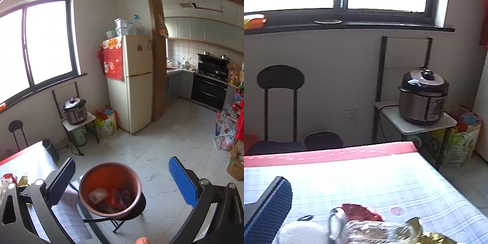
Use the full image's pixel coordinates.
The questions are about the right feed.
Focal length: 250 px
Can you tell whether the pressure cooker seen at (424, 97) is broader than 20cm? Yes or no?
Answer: Yes
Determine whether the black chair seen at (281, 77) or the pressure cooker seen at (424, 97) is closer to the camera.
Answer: black chair
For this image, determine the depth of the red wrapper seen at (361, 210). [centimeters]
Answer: 42.8
